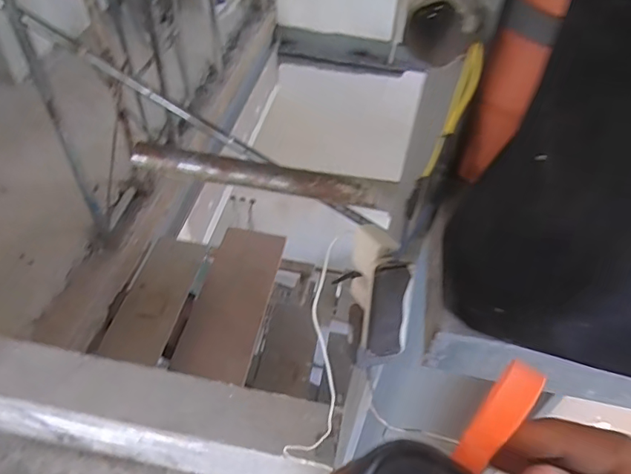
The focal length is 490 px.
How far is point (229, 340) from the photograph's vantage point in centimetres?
211.2

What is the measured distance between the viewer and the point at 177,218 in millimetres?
2700

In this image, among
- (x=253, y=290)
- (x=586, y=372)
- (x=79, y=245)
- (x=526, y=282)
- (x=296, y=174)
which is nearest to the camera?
(x=526, y=282)

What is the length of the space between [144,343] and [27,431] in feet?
1.797

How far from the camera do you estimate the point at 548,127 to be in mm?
257

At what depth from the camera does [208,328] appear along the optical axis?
2103 millimetres

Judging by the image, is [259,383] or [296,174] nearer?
[296,174]

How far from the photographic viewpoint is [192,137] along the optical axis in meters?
2.648

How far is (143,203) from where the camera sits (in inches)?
88.80

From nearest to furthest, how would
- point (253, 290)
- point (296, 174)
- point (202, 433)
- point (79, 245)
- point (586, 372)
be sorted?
point (586, 372)
point (296, 174)
point (202, 433)
point (79, 245)
point (253, 290)

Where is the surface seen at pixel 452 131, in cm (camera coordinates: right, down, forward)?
(10.5, -8.1, 37.4)

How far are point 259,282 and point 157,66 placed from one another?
1.174m

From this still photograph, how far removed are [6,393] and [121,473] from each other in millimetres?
389

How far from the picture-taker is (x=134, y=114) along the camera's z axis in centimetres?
235.2

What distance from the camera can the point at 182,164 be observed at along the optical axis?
82.0 centimetres

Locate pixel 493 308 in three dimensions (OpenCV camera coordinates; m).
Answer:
(0.118, 0.048, 0.324)

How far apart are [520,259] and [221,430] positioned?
1.187m

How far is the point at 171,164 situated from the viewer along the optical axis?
830 millimetres

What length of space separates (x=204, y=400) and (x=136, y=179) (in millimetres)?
1273

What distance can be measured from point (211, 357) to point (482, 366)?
6.094 ft

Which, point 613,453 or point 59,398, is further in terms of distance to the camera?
point 59,398

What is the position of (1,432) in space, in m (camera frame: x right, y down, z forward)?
(-0.909, 0.566, 1.411)

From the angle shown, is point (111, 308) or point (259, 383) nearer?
point (111, 308)
